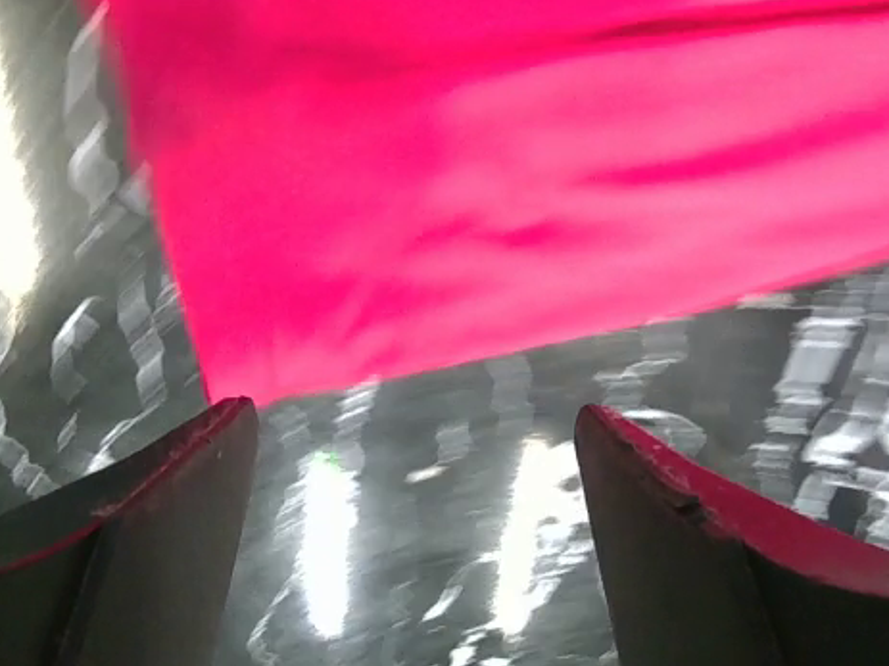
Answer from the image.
Q: How far is the magenta cloth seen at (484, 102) in front of your fingers, counting only the gripper's forward direction in centimetres? Leave out the unit.
A: 8.8
Q: Determine whether the gripper is lined up with the magenta cloth to a tolerance of 0.9 cm. Yes or no?
A: No.
